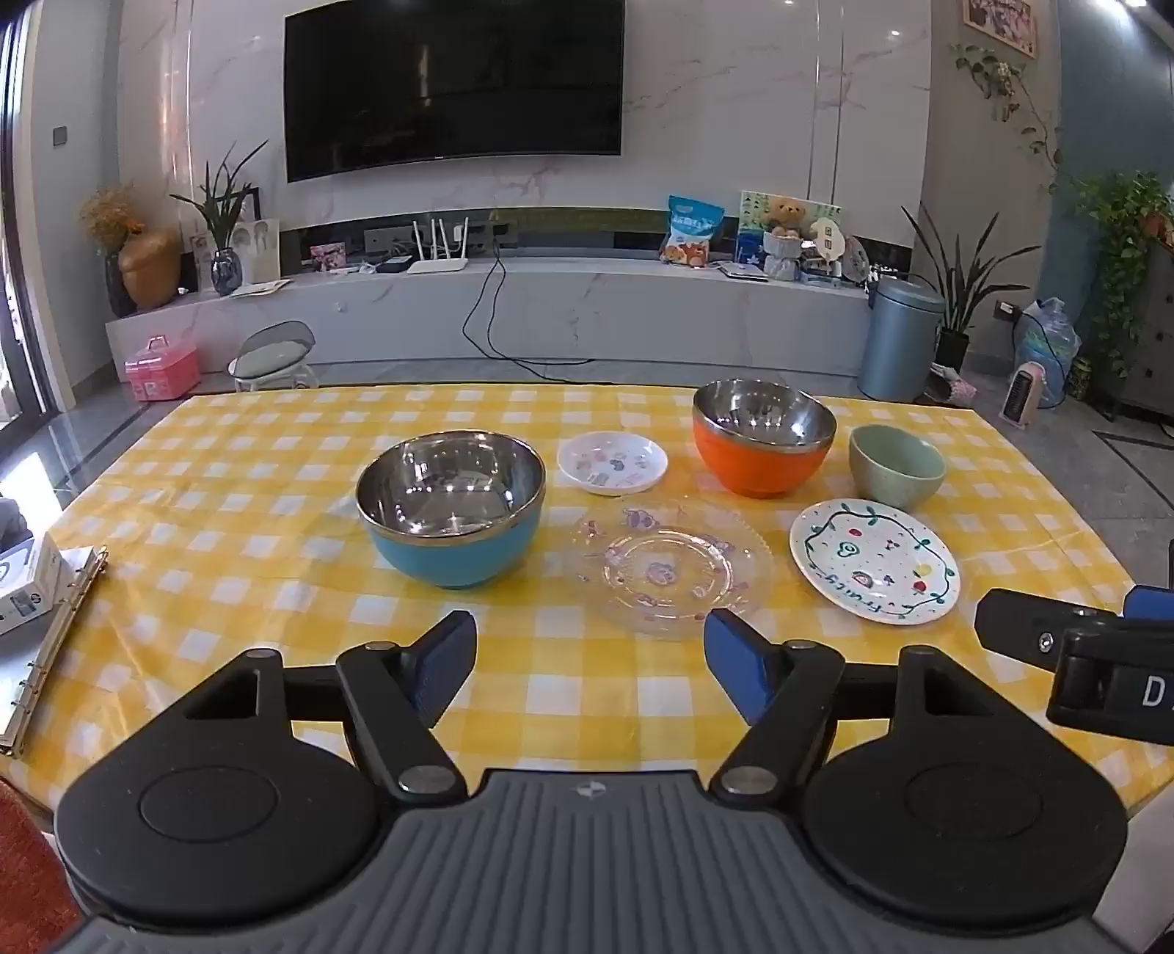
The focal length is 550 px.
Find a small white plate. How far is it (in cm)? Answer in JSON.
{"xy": [605, 461], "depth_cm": 49.0}
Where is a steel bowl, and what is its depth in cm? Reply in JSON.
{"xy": [450, 508], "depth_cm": 37.6}
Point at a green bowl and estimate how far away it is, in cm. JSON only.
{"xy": [910, 459], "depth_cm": 45.6}
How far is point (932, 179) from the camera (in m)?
1.56
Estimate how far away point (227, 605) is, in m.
0.33
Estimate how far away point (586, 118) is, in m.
1.47
